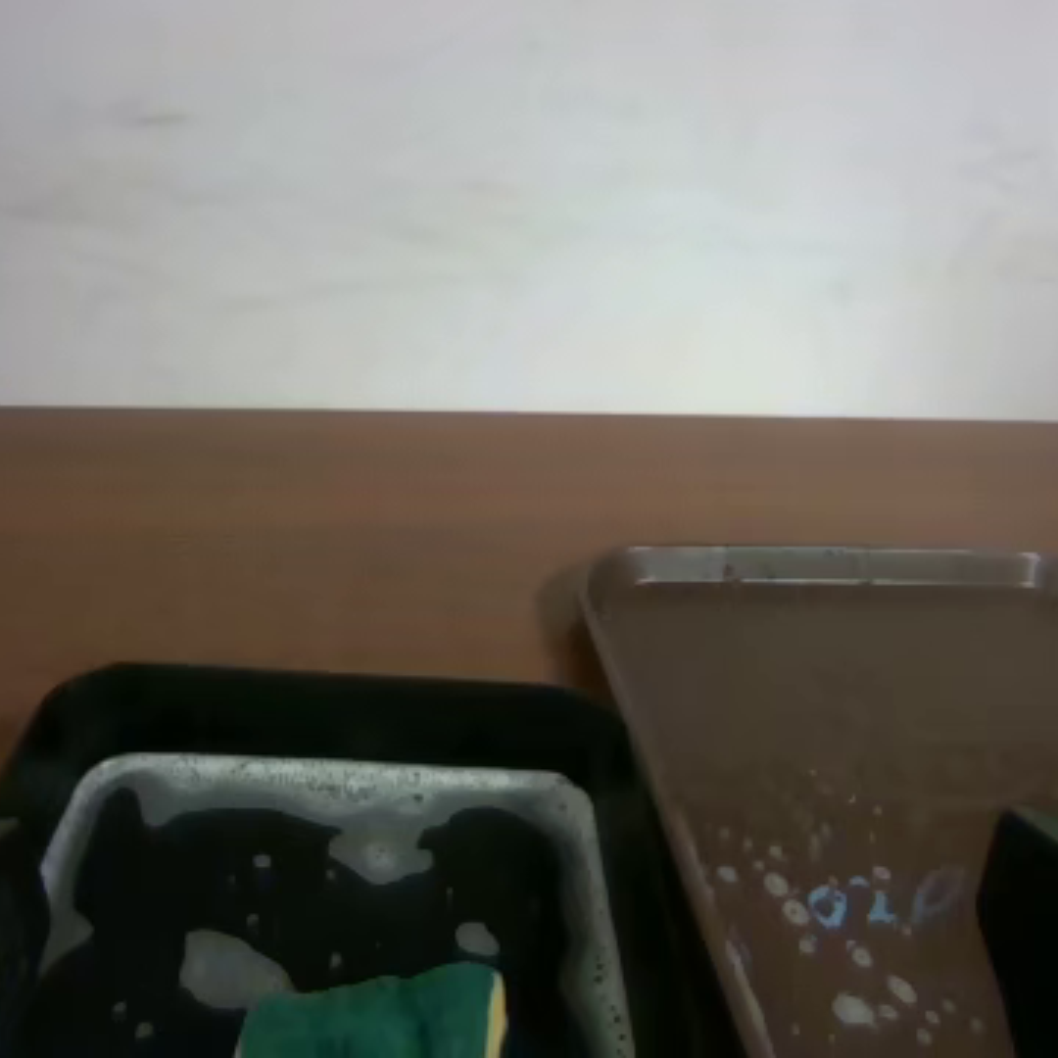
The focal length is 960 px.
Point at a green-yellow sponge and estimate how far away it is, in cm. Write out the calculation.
Pixel: (430, 1015)
Opposite edges: (251, 1010), (504, 1010)
Size in the image = 504 − 251 = 253 px
Actual size ≈ 6.1 cm
Distance from the camera = focal length × actual size / size in the image = 960 × 6.1 / 253 = 23.1 cm
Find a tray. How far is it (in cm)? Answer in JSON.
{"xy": [880, 692], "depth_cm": 42.1}
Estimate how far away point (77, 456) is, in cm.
53.5
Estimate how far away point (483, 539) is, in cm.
50.2
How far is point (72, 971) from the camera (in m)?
0.261
